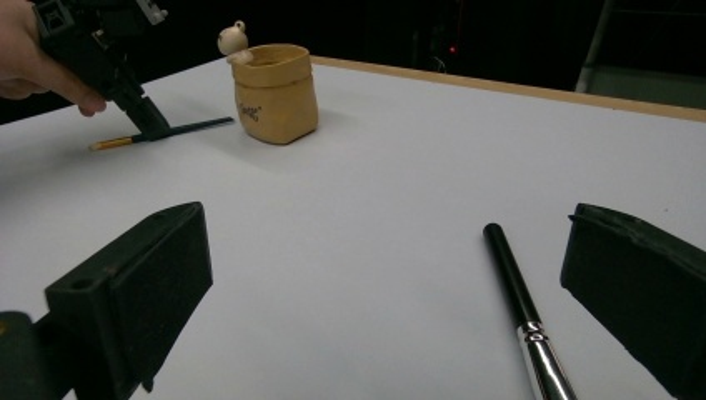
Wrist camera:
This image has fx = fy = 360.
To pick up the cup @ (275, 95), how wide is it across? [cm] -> 7.7 centimeters.
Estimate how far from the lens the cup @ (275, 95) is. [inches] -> 12.7 inches.
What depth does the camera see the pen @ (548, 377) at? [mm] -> 142 millimeters.
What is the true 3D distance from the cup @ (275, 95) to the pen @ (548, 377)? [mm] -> 285 millimeters.
